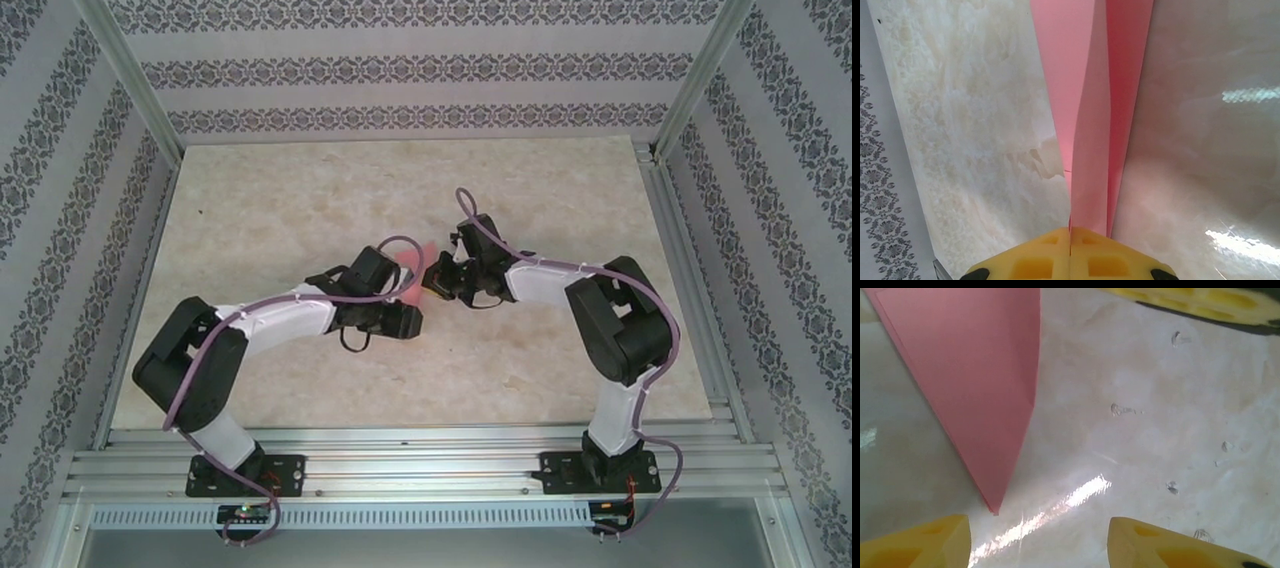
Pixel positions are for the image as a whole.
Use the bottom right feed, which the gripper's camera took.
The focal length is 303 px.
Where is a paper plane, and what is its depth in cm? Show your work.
Pixel: (974, 349)
Edges: (912, 374), (1039, 300)
Size in pixels = sqrt((1039 - 912)^2 + (374 - 300)^2) = 147 px
Actual size: about 6.1 cm
Distance from the camera = focal length * actual size / size in pixels = 303 * 6.1 / 147 = 12.6 cm
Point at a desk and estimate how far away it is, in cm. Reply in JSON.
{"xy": [1165, 425], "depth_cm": 16.0}
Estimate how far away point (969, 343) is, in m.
0.120
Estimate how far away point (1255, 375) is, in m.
0.185
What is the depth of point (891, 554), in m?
0.071
